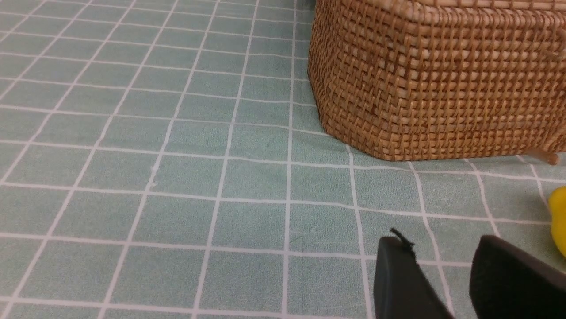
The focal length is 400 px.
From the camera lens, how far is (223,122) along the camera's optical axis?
0.34m

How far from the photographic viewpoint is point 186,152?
307 mm

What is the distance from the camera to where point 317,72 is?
0.35 meters

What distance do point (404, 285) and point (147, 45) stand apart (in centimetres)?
41.5

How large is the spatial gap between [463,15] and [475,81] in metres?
0.05

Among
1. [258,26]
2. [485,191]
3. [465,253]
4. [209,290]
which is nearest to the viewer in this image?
[209,290]

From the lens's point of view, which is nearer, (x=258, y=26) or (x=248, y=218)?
(x=248, y=218)

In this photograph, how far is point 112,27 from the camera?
457mm

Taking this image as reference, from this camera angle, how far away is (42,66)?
0.39 metres

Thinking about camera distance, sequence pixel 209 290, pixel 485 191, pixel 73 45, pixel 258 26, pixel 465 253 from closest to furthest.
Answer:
1. pixel 209 290
2. pixel 465 253
3. pixel 485 191
4. pixel 73 45
5. pixel 258 26

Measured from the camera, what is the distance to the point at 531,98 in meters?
0.29

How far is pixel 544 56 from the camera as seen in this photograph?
265 millimetres

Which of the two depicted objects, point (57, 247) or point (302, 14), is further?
point (302, 14)

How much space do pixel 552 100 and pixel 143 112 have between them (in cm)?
31.9

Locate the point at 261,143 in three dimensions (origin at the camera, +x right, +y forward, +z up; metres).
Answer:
(-0.019, 0.322, 0.017)

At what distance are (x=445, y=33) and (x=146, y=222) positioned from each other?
0.728 feet

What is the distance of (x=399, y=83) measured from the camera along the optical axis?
0.896 feet

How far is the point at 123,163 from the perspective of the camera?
293 millimetres

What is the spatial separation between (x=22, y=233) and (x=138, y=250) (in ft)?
0.23

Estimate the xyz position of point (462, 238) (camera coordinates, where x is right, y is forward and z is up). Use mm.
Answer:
(115, 261, -48)

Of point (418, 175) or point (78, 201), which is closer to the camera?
point (78, 201)

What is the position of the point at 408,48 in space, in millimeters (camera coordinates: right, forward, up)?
(79, 257, 74)

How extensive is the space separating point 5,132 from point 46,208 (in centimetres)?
9.7
